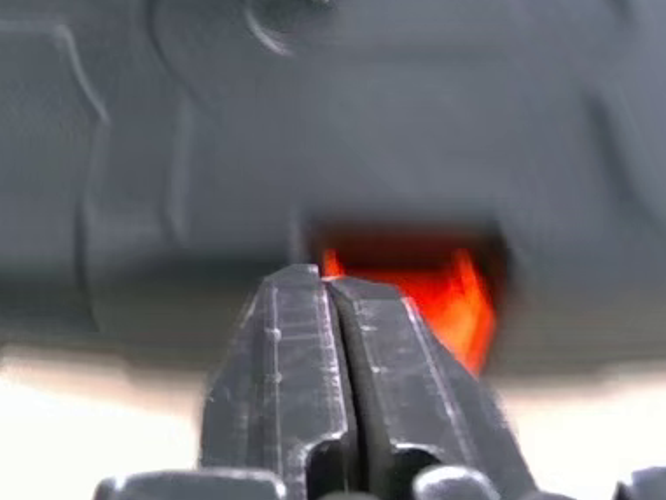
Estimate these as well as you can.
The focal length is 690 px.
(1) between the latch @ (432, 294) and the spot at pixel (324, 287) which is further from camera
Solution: The latch @ (432, 294) is the more distant one.
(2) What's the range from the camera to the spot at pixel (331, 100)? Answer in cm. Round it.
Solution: It's 13 centimetres away.
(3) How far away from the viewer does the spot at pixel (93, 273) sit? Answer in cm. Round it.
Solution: Approximately 11 centimetres.
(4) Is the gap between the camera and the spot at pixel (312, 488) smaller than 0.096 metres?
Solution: yes
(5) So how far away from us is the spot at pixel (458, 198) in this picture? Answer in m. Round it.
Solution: It's 0.12 metres away.
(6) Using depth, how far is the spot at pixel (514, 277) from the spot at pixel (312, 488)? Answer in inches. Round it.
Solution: ~3 inches
